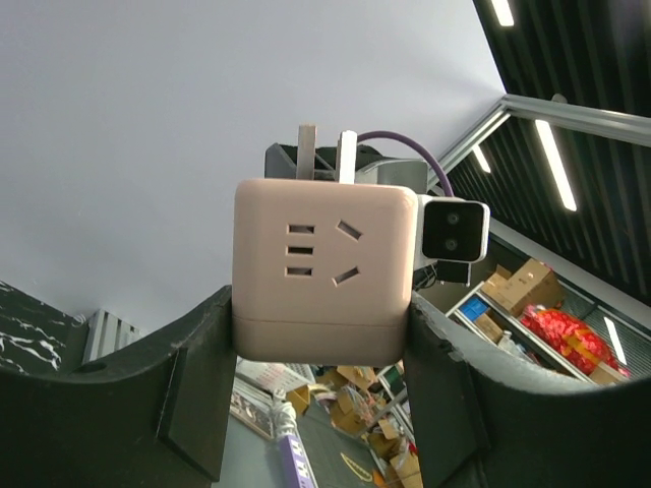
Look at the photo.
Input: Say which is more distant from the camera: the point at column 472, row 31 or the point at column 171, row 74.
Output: the point at column 472, row 31
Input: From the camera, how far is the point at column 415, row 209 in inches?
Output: 4.7 inches
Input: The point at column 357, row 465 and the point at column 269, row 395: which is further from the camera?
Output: the point at column 357, row 465
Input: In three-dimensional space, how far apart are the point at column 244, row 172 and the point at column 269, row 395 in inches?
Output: 24.0 inches
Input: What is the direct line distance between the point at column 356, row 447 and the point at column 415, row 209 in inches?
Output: 146.1 inches
